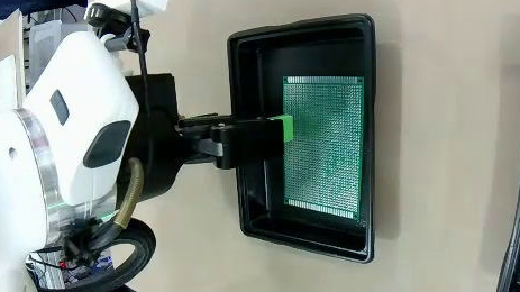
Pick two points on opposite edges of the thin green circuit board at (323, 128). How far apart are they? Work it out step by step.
True span: about 11.9 cm
Edge pixels: (323, 76), (323, 212)
Span in the image = 212 - 76 = 136 px
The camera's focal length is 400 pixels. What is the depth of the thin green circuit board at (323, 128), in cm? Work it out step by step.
Depth = focal length * true span / span in the image = 400 * 11.9 / 136 = 35.0 cm
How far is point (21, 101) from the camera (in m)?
1.179
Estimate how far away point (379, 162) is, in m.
0.317
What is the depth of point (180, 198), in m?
0.489
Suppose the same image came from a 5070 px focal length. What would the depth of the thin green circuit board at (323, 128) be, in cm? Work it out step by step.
Depth = focal length * true span / span in the image = 5070 * 11.9 / 136 = 443.6 cm
